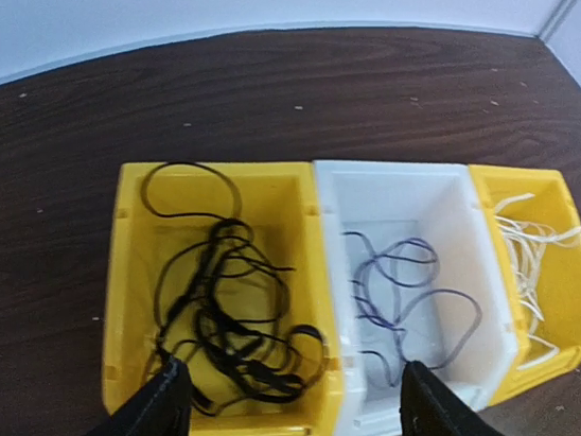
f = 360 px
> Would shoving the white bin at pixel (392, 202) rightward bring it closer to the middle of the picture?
no
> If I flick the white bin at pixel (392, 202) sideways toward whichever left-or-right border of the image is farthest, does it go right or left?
left
